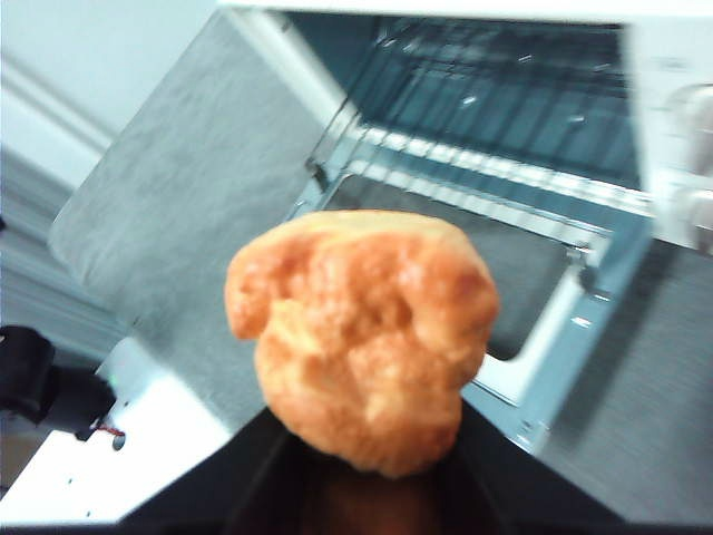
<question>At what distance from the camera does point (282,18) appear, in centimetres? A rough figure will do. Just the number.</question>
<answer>37</answer>
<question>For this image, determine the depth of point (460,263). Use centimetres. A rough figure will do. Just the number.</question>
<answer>8</answer>
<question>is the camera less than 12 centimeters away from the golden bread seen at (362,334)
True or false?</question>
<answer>True.</answer>
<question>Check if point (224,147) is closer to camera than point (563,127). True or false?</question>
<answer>False.</answer>
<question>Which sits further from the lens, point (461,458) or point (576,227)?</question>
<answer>point (576,227)</answer>
